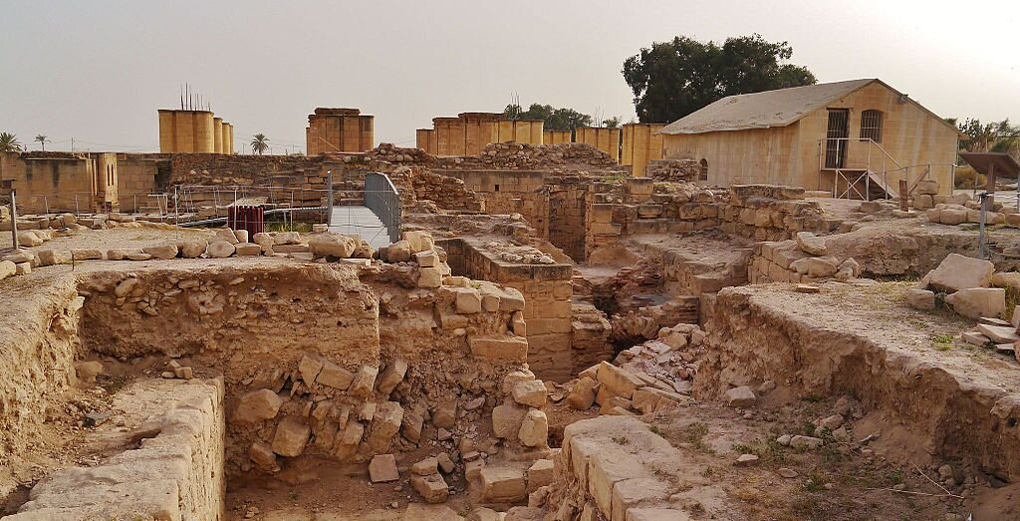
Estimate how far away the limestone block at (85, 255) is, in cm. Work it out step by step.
Edges: (71, 255), (102, 254)
True size ≈ 30.1 cm
Apparent size = √((102 - 71)² + (255 - 254)²) = 31 px
Focal length ≈ 740 px
Depth = focal length · true size / apparent size = 740 · 30.1 / 31 = 718.5 cm
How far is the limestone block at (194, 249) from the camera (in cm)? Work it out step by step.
Edges: (177, 247), (207, 242)
True size ≈ 30.8 cm
Apparent size = √((207 - 177)² + (247 - 242)²) = 30 px
Depth = focal length · true size / apparent size = 740 · 30.8 / 30 = 759.7 cm
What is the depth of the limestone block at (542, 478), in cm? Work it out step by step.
Edges: (536, 460), (536, 490)
True size ≈ 25.8 cm
Apparent size = 490 - 460 = 30 px
Depth = focal length · true size / apparent size = 740 · 25.8 / 30 = 636.4 cm
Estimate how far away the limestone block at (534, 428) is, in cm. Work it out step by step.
Edges: (532, 408), (532, 447)
True size ≈ 36.8 cm
Apparent size = 447 - 408 = 39 px
Depth = focal length · true size / apparent size = 740 · 36.8 / 39 = 698.3 cm
